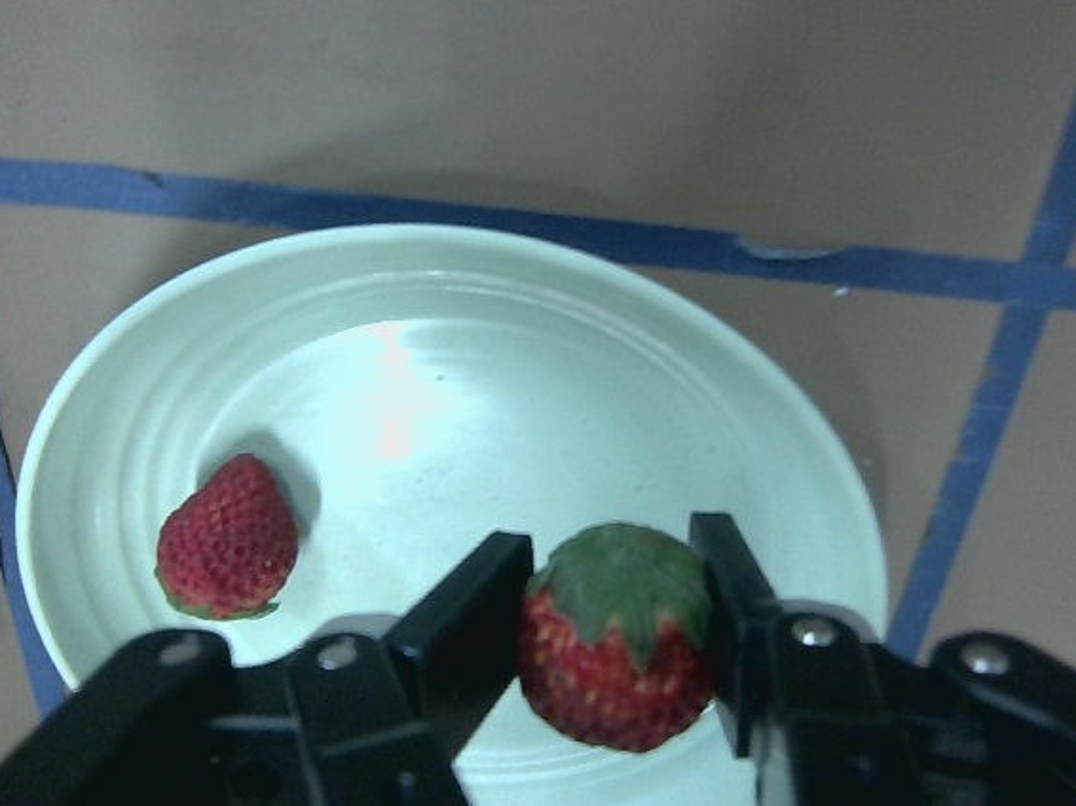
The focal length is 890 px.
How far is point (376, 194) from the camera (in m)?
0.18
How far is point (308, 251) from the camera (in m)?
0.16
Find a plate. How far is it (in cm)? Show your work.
Position in the image: (443, 387)
Edges: (22, 470), (817, 412)
Size in the image = √((817 − 22)² + (470 − 412)²) = 797 px
Real size ≈ 16.5 cm
Distance from the camera = focal length × real size ÷ size in the image = 890 × 16.5 ÷ 797 = 18.4 cm
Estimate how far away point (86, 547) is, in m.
0.21
